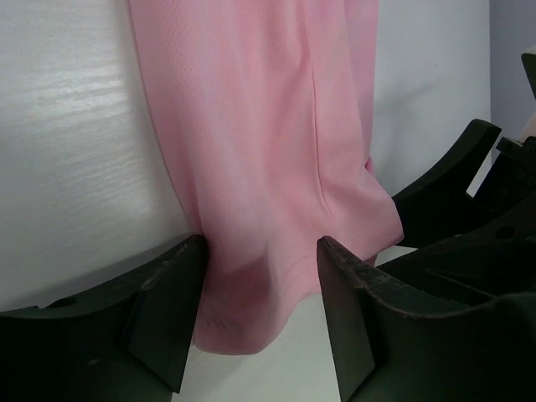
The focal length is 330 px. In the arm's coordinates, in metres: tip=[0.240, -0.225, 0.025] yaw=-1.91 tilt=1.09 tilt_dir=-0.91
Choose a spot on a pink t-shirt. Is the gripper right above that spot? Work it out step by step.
Pink t-shirt: pixel (260, 85)
Going straight down, the gripper lands at: (254, 240)
Gap right in the picture ≈ 0.009 m
Gap up in the picture ≈ 0.073 m
Picture right, in the arm's axes = (cos(yaw), sin(yaw)) = (cos(-1.91), sin(-1.91)) = (-0.333, -0.943)
Picture up, in the arm's axes = (-sin(yaw), cos(yaw)) = (0.943, -0.333)
Move = gap right × picture right + gap up × picture up = 0.009 × (-0.333, -0.943) + 0.073 × (0.943, -0.333) = (0.066, -0.033) m
New position = tip + move = (0.240, -0.225) + (0.066, -0.033) = (0.306, -0.258) m
Distance to move = √(0.066² + (-0.033)²) = 0.074 m
Lined up (within 0.02 m)? 0.074 ≥ 0.02, so no
